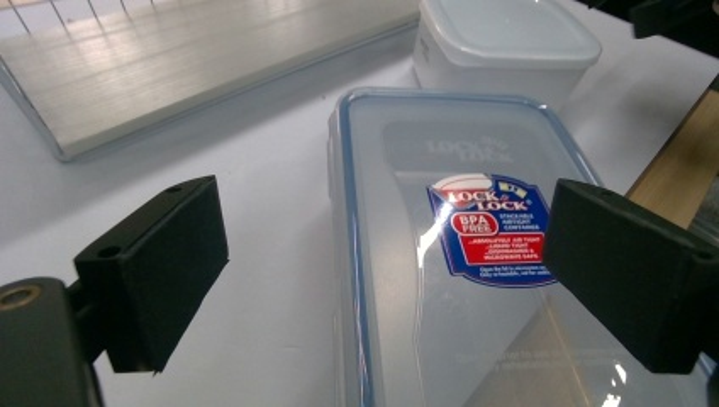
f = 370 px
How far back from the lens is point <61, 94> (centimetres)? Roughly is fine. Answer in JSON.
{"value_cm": 25}

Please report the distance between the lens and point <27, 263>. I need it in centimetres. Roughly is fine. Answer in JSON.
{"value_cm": 19}

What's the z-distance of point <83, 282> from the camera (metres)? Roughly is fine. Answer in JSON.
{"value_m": 0.06}

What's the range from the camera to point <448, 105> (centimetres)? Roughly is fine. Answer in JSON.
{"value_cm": 19}

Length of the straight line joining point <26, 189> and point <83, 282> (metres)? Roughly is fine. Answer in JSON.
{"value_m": 0.22}

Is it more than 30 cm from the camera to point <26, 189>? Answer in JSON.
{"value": false}

